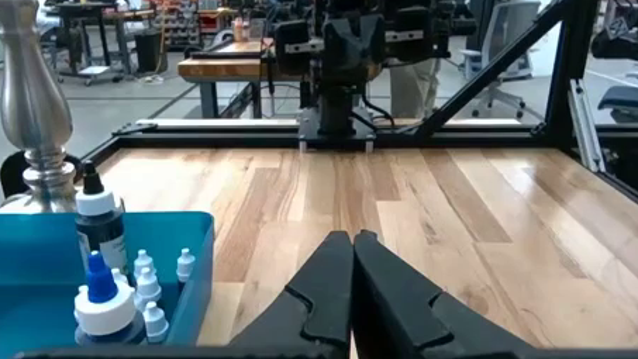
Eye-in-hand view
Input: Roughly how much farther back than the point at (637, 173) is the point at (83, 107)? Report lengths in inches.
Output: 120.8
Input: Roughly how much farther back than the point at (88, 180) is the point at (61, 123)? Report lengths in inches.
Output: 4.3
Input: Roughly how much farther back than the point at (379, 180) is the point at (172, 30)? Report lengths in inches.
Output: 167.8
Input: Let me know whether the point at (348, 251) is farther from the camera than 5 inches. (yes/no)
Output: No
